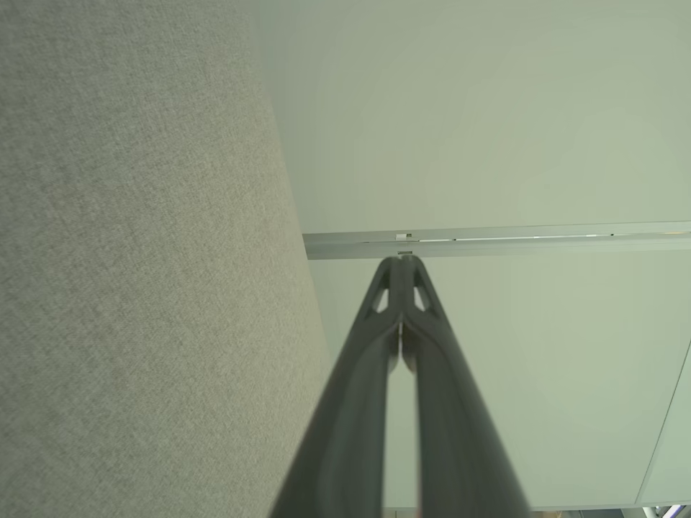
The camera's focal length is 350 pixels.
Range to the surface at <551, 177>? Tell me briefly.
647 mm from the camera.

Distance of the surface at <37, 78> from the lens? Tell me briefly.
Looks like 142 mm.

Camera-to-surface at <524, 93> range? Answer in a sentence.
It's about 582 mm away.

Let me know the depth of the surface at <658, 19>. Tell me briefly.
Around 478 mm.

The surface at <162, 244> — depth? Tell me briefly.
209 mm from the camera.

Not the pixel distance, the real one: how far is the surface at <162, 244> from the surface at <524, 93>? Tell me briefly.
Roughly 633 mm.

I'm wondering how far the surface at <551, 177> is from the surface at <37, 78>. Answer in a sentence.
It comes to 737 mm.

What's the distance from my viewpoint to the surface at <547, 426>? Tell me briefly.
Approximately 957 mm.

